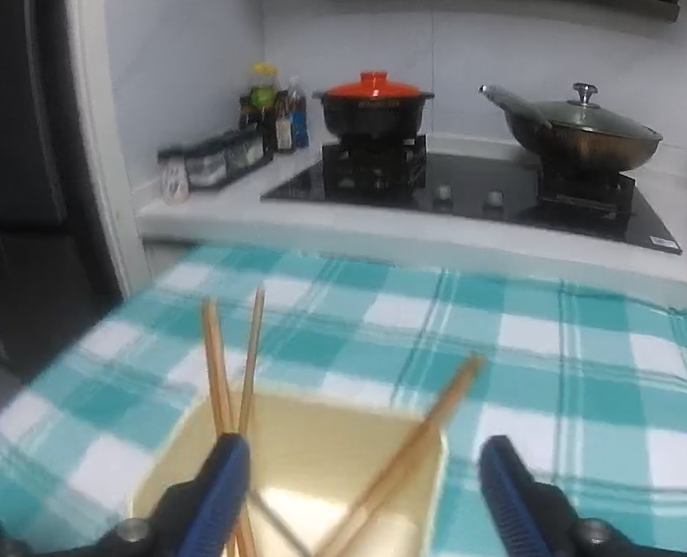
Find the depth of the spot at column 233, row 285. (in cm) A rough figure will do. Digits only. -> 67
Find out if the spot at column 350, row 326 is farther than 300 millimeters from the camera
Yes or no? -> yes
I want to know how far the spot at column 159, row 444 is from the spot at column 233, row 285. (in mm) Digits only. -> 313
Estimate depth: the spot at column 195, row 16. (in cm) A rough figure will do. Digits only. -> 89
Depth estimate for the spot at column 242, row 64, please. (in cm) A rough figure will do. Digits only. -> 110
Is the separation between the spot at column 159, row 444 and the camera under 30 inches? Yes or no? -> yes
